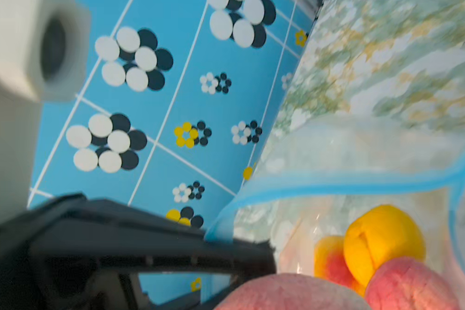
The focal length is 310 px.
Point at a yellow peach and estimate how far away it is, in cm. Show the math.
Pixel: (383, 236)
Opposite edges: (345, 260), (416, 225)
Span in the image = √((416 - 345)² + (260 - 225)²) = 79 px
True span ≈ 6.3 cm
Distance = focal length · true span / span in the image = 310 · 6.3 / 79 = 24.7 cm
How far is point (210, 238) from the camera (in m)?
0.122
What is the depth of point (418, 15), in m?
0.426
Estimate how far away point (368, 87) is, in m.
0.449
